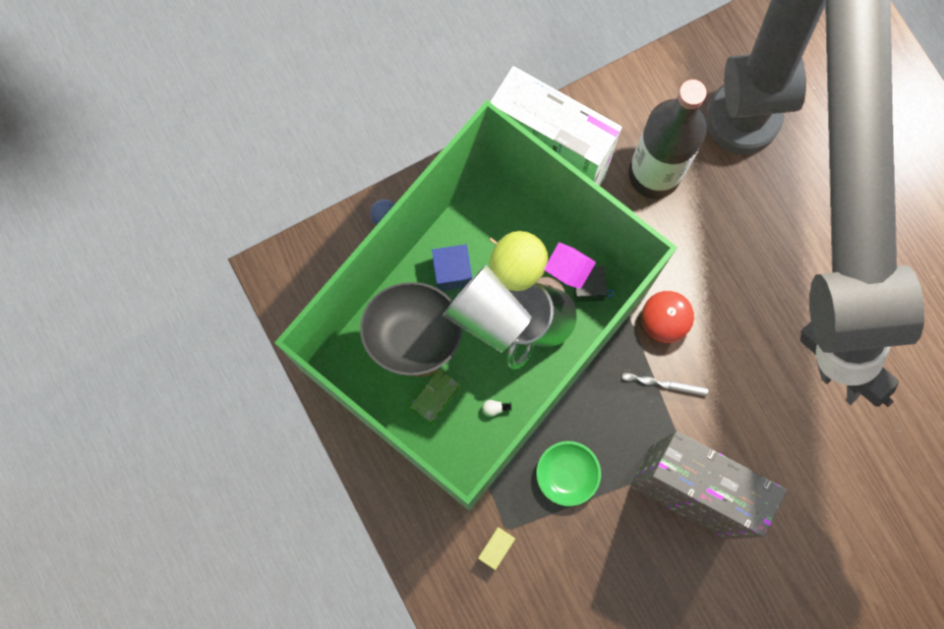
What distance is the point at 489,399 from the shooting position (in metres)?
1.60

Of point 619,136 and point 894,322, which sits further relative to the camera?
point 619,136

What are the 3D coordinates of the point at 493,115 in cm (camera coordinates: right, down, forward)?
(2.7, -25.1, 147.6)

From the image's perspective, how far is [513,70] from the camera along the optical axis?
4.867 feet

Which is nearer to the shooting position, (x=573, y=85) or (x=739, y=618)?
(x=739, y=618)

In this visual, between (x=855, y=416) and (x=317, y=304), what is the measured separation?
750mm

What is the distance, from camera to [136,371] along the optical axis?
7.618 ft

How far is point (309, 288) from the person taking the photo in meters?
1.64

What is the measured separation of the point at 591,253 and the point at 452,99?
89.2 centimetres

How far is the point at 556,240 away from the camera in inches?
64.90

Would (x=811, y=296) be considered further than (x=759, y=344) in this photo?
No

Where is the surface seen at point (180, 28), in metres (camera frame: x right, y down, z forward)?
(-0.614, -0.602, 2.468)

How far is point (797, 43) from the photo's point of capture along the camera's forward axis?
141.0 cm

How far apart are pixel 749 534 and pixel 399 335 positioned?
1.633 ft

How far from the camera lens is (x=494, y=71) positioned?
2446 mm

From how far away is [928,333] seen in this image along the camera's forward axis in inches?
63.88

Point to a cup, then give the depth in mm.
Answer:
[489, 311], 1404 mm

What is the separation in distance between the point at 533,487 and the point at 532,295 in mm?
262
